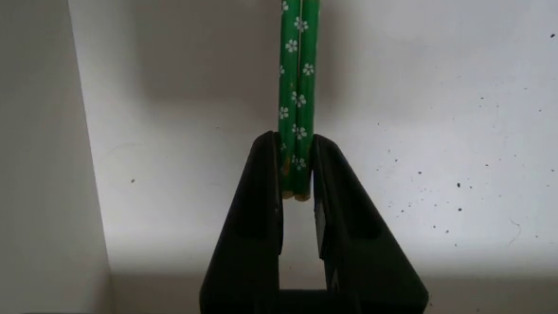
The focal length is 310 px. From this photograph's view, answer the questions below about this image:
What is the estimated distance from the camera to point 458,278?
206mm

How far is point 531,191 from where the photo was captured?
18.4 centimetres

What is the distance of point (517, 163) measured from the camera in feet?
0.58

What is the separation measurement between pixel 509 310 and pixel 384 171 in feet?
0.49

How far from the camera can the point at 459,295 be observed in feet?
0.70

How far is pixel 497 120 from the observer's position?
0.17 m

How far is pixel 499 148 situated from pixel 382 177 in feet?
0.21

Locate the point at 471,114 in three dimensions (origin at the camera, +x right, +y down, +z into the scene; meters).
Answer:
(0.100, -0.022, 0.165)

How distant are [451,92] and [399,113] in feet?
0.09

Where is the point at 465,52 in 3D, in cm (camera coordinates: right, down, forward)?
(8.9, -5.0, 15.1)

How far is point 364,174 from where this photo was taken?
0.572ft

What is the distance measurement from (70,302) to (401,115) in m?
0.19

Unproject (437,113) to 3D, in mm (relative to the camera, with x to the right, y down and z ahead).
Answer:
(82, -23, 163)

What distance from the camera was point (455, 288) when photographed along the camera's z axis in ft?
0.69

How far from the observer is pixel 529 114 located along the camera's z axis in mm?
165

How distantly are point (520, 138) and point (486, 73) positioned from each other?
4.4cm

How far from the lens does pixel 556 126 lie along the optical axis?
16.9 cm

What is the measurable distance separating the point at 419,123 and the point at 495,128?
0.04 metres
